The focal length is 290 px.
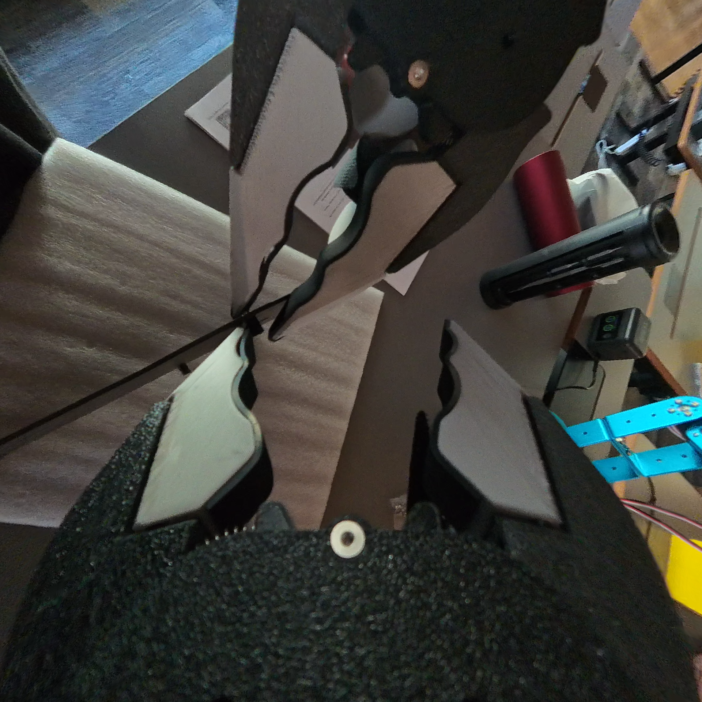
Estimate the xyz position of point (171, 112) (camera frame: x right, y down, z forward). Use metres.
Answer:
(-0.169, -0.224, 0.277)

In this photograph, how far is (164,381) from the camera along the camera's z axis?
0.811 ft

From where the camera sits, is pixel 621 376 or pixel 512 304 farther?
pixel 621 376

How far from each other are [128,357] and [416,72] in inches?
10.48

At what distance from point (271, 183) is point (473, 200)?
0.07 metres

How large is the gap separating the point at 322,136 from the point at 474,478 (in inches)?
4.23

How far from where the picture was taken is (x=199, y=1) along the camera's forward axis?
138.6cm

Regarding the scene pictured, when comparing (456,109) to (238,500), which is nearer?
(238,500)

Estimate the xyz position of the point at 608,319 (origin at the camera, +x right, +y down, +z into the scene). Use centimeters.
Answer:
(42.5, -5.1, 48.5)

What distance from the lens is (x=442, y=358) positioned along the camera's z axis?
134 millimetres

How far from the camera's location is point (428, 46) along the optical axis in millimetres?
81

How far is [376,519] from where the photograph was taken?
0.31m

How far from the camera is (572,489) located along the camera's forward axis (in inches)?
2.48

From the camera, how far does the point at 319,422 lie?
297mm

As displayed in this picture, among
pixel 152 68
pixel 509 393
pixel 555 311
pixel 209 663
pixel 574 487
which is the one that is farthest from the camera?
pixel 152 68

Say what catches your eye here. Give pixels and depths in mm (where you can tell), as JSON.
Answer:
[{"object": "red cylinder", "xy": [543, 205], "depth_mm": 428}, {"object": "blue metal bracket", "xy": [626, 437]}, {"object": "black tubular grip", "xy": [577, 258], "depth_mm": 303}, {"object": "strip", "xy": [116, 387], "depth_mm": 128}]

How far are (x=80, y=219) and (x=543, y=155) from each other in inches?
21.73

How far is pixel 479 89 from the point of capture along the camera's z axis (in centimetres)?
8.8
